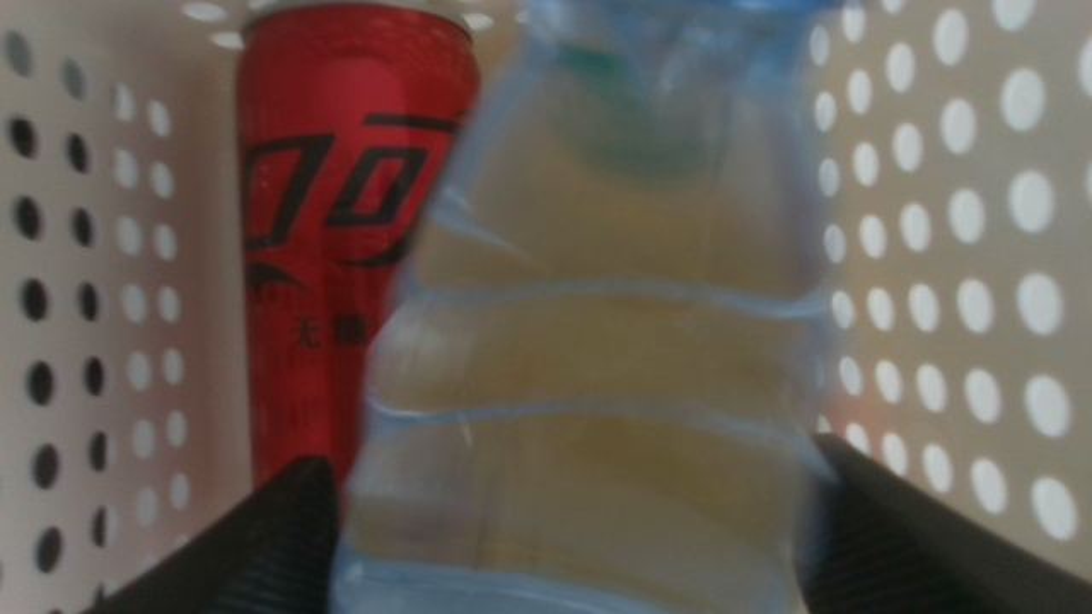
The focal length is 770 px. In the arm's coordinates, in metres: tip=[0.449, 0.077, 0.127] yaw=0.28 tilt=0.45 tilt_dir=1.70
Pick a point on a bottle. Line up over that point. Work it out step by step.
Bottle: at (580, 393)
Where the gripper would land: (550, 466)
Gap right in the image ≈ 0.010 m
Gap up in the image ≈ 0.015 m
Image right, in the arm's axes = (cos(yaw), sin(yaw)) = (cos(0.28), sin(0.28)) = (0.961, 0.276)
Image up, in the arm's axes = (-sin(yaw), cos(yaw)) = (-0.276, 0.961)
Move = gap right × image right + gap up × image up = 0.010 × (0.961, 0.276) + 0.015 × (-0.276, 0.961) = (0.005, 0.017) m
New position = tip + move = (0.449, 0.077) + (0.005, 0.017) = (0.454, 0.094) m
Distance to move = √(0.005² + 0.017²) = 0.018 m
Lined up before the move (within 0.02 m)? 0.018 < 0.02, so yes
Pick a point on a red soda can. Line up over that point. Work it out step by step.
Red soda can: at (342, 222)
Where the gripper would land: (550, 466)
Gap right in the image ≈ -0.048 m
Gap up in the image ≈ 0.057 m
Image right, in the arm's axes = (cos(yaw), sin(yaw)) = (cos(0.28), sin(0.28)) = (0.961, 0.276)
Image up, in the arm's axes = (-sin(yaw), cos(yaw)) = (-0.276, 0.961)
Move = gap right × image right + gap up × image up = -0.048 × (0.961, 0.276) + 0.057 × (-0.276, 0.961) = (-0.062, 0.042) m
New position = tip + move = (0.449, 0.077) + (-0.062, 0.042) = (0.387, 0.119) m
Distance to move = √((-0.062)² + 0.042²) = 0.075 m
Lined up before the move (within 0.02 m)? 0.075 ≥ 0.02, so no
